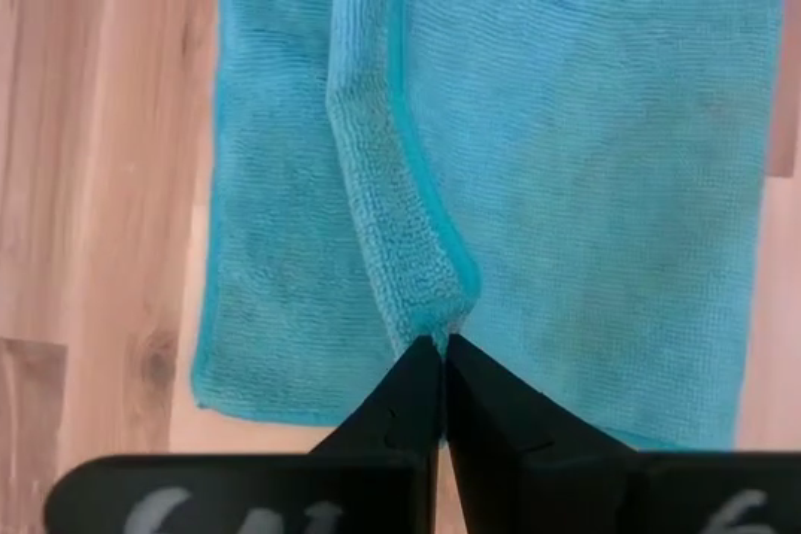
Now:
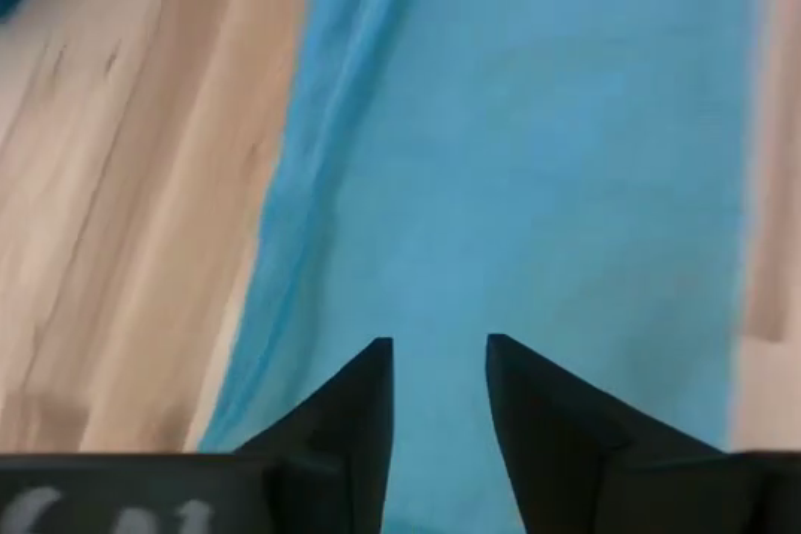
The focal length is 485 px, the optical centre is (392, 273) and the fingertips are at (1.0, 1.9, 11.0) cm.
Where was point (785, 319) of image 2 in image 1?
[796, 152]
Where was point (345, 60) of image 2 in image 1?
out of view
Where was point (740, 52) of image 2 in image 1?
out of view
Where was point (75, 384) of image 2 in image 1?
[44, 324]
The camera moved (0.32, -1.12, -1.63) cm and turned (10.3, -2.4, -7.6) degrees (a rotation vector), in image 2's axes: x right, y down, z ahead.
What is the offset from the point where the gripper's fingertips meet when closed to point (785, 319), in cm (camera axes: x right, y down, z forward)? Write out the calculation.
In image 1: (796, 152)
Lens distortion: small
Corrected for the turn = (796, 152) rotated by (-10.3, 2.4, 7.6) degrees = (831, 295)
Parallax in x = 831 − 785 = 46 px
Pixels from centre = 831 − 392 = 439 px
Depth = (focal length × move right − pixels from centre × move ahead) / parallax = (485 × 0.32 − 439 × (-1.63)) / 46 = (155.2 − (-715.57)) / 46 = 870.77 / 46 = 18.9 cm
Right of the camera ≈ 15.6 cm
Down from the camera ≈ 1.8 cm
From the fingertips = (right, down, depth) − fingertips = (15.6, 1.8, 18.9) − (1.0, 1.9, 11.0) = (14.6, -0.1, 7.9) cm
Between the fingers? no
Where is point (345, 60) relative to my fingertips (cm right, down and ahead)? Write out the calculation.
In image 1: out of view, so can't triangulate
Depth by eye ≈ 22.2 cm
Right of the camera = (x − centre x) × depth / focal length = (345 − 392) × 22.2 / 485 = -2.2 cm
Down from the camera = (y − centre y) × depth / focal length = (60 − 273) × 22.2 / 485 = -9.7 cm
From the fingertips = (right, down, depth) − fingertips = (-2.2, -9.7, 22.2) − (1.0, 1.9, 11.0) = (-3.2, -11.6, 11.2) cm
Between the fingers? no
